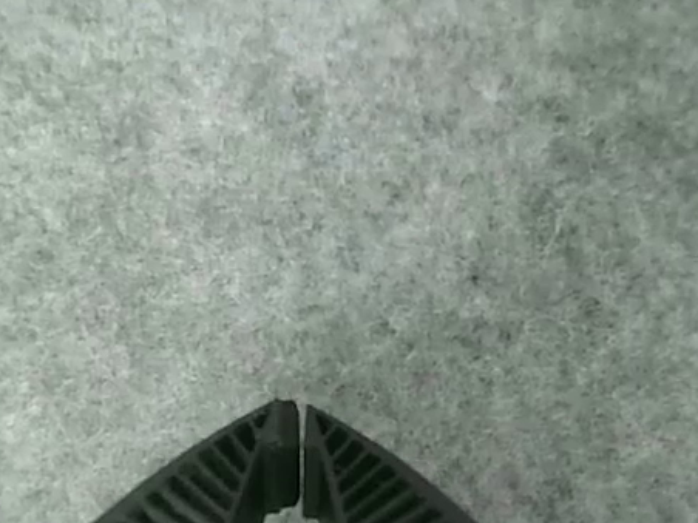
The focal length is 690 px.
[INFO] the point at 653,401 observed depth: 13.5cm
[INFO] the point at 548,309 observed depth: 13.8cm
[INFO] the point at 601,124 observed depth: 14.4cm
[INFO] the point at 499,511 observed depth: 13.3cm
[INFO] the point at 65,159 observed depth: 14.2cm
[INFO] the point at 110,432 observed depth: 13.4cm
